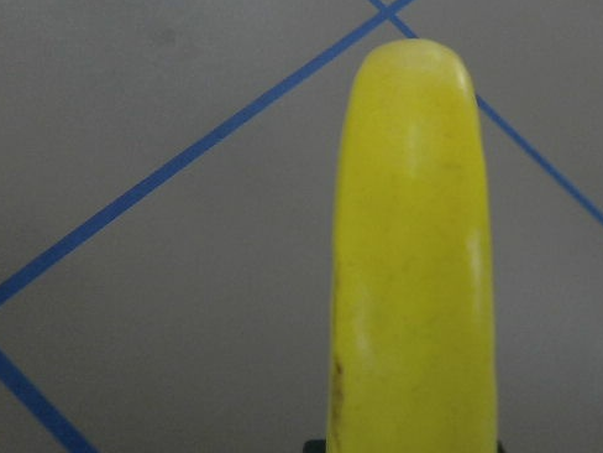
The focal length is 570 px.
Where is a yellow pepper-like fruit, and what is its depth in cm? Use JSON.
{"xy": [413, 390], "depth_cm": 12.2}
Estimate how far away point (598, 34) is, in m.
0.622
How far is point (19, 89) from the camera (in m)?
0.390
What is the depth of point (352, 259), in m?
0.136
